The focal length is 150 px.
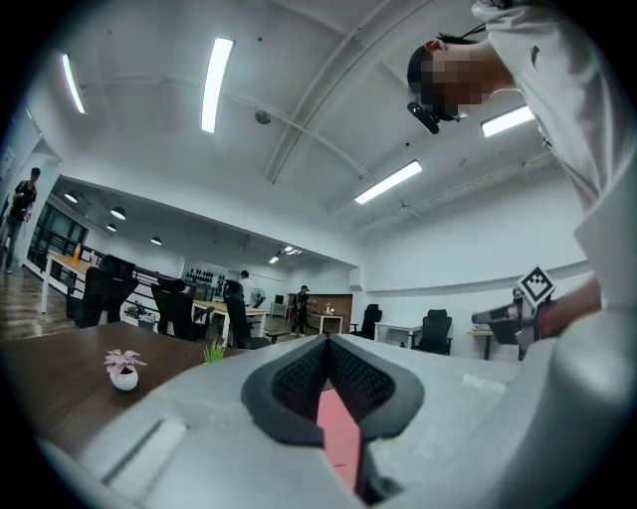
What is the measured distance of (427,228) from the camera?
2597 millimetres

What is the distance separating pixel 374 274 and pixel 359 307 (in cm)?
91.5

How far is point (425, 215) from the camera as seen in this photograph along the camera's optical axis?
267.2 cm

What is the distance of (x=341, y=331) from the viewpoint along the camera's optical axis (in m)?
3.981

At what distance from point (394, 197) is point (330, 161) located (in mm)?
1475

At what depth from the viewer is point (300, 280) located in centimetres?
529.8

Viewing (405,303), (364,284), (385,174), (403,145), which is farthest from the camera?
(364,284)

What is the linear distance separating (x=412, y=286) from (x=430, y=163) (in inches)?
87.68

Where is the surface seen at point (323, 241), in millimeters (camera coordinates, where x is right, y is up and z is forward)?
(30, 398, 3351)

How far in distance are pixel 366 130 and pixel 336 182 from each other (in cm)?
119.0

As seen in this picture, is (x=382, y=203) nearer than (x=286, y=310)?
Yes

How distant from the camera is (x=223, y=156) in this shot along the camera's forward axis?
2296 mm

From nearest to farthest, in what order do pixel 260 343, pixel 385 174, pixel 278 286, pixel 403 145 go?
pixel 260 343
pixel 403 145
pixel 385 174
pixel 278 286

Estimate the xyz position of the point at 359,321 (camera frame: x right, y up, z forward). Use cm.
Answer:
(91.6, -156.0, 347.6)

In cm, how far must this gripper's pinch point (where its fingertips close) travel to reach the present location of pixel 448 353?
254.4

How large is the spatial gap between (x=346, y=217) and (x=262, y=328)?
10.543 feet

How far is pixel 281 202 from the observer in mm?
2916

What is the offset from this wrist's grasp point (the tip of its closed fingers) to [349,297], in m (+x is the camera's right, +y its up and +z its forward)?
(0.757, -1.052, 3.989)

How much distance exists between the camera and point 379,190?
2121 millimetres

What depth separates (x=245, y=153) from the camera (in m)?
2.328

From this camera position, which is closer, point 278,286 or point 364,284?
point 364,284

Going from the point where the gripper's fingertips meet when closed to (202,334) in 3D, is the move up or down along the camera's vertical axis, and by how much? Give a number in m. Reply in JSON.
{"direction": "down", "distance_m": 0.829}

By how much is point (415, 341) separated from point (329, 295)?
2.949m

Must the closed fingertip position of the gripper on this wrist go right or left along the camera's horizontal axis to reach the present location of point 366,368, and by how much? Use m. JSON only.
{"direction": "right", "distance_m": 0.021}

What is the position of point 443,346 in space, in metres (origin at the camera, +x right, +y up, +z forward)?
(1.789, -1.306, 1.665)

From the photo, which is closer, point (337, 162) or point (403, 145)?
point (403, 145)

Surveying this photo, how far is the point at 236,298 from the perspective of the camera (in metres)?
1.217
